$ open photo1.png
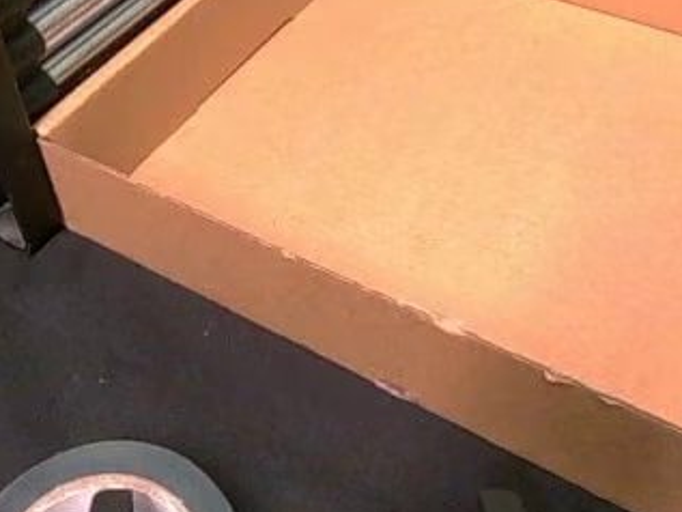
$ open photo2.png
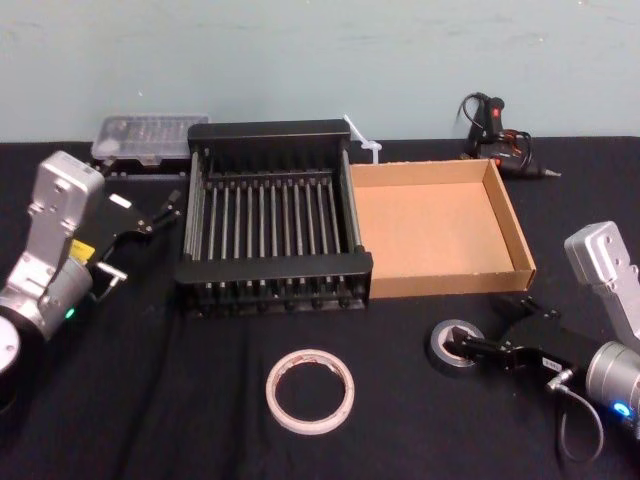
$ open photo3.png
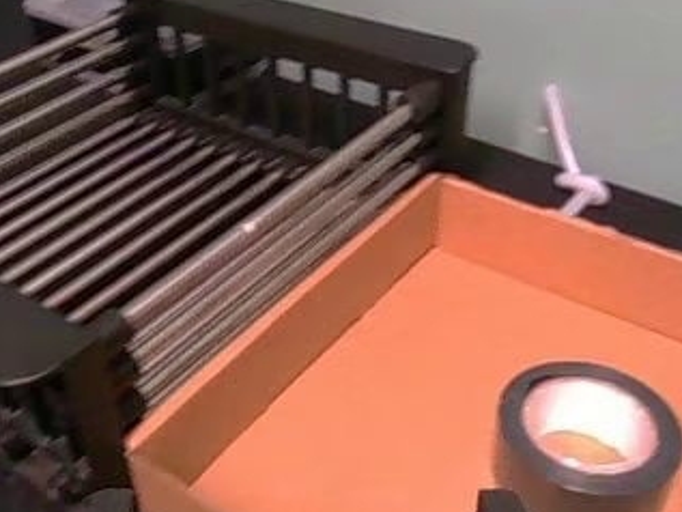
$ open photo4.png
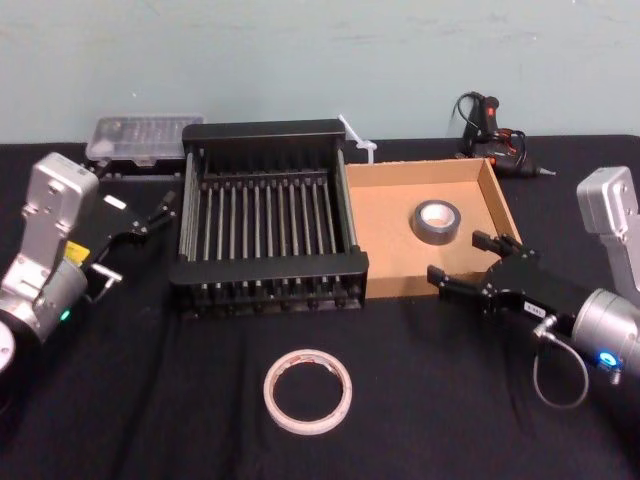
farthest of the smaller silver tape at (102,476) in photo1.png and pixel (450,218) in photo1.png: Pixel (450,218) in photo1.png
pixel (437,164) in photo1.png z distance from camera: 11.2 inches
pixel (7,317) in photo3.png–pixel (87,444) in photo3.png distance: 1.8 inches
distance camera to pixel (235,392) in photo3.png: 12.0 inches
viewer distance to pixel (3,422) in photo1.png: 8.5 inches
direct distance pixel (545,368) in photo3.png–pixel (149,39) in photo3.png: 12.0 inches
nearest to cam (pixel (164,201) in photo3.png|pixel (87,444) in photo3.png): Pixel (87,444) in photo3.png
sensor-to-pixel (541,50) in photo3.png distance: 18.2 inches
